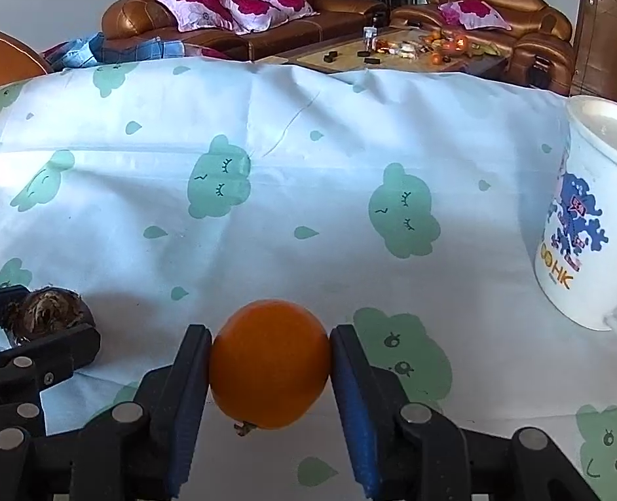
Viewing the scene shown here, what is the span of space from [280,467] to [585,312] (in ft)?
0.538

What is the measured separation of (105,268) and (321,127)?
0.531 ft

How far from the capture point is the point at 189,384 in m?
0.089

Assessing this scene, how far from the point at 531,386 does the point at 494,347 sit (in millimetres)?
27

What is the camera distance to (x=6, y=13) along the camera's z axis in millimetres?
1546

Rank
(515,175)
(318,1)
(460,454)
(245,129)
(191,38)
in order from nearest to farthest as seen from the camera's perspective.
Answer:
(460,454), (515,175), (245,129), (191,38), (318,1)

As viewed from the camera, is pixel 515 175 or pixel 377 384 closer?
pixel 377 384

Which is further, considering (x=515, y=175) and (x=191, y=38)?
(x=191, y=38)

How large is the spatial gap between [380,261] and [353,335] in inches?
4.13

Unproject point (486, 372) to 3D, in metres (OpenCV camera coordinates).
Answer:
(0.080, 0.054, 0.160)

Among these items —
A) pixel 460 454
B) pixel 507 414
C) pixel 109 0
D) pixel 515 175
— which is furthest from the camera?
pixel 109 0

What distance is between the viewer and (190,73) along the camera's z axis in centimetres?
27.5

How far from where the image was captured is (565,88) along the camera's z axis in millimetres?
2357

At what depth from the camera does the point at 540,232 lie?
0.748 ft

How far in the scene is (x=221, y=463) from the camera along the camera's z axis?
130 mm

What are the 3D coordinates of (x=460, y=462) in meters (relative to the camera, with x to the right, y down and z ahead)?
(0.029, 0.039, 0.064)

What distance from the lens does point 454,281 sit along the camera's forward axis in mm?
201

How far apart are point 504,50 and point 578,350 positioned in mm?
2779

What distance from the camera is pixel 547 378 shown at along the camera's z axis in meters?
0.156

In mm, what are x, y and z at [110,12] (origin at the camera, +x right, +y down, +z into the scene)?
(-1230, -1520, 2000)

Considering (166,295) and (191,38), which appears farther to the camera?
(191,38)

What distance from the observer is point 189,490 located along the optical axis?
120mm

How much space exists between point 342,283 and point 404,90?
0.150 metres
